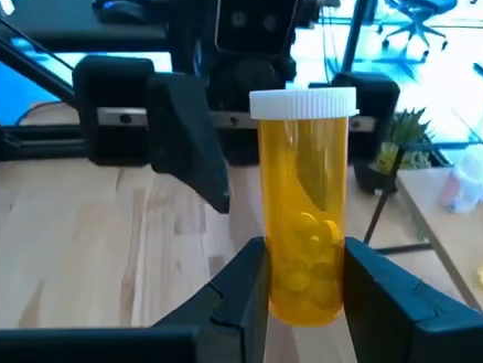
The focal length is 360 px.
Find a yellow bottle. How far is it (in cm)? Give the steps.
Position in the image: (304, 207)
Edges: (302, 89), (315, 325)
Size in pixels = sqrt((315 - 302)^2 + (325 - 89)^2) = 236 px
True size: about 6.3 cm
Distance = focal length * true size / size in pixels = 360 * 6.3 / 236 = 9.6 cm
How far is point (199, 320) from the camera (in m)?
0.060
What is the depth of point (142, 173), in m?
0.564
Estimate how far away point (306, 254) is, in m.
0.094
